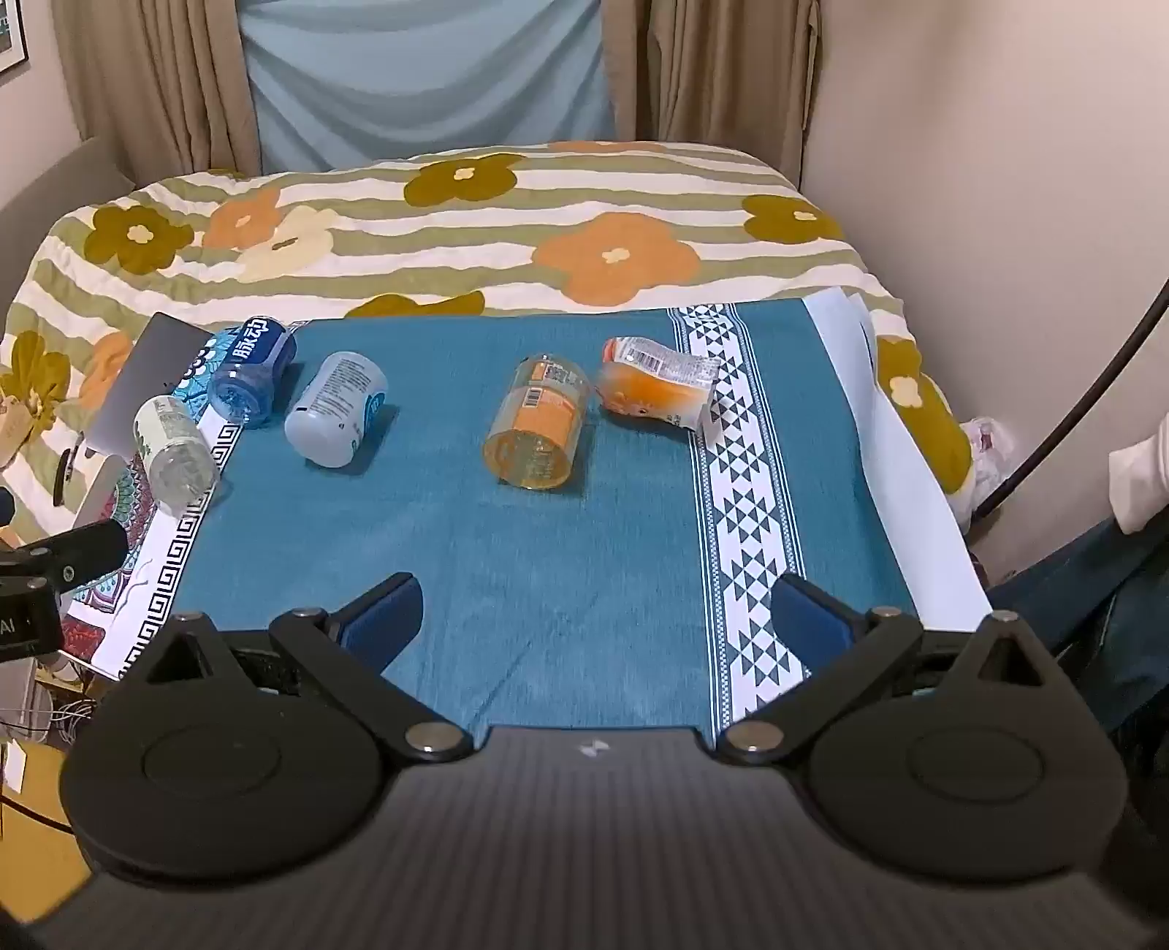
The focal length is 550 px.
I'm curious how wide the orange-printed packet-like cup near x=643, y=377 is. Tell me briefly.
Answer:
5.2 cm wide.
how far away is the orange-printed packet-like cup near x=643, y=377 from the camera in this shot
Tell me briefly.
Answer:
Depth: 37.9 cm.
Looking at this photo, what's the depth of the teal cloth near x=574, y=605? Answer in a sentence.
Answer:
It's 32.7 cm away.
